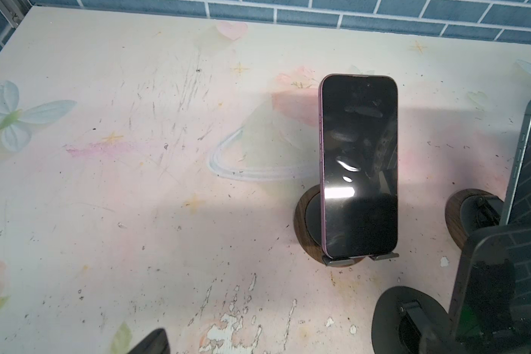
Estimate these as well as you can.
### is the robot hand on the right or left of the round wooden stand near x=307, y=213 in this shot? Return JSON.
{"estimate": "left"}

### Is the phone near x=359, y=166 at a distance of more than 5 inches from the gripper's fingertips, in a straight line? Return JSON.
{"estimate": true}

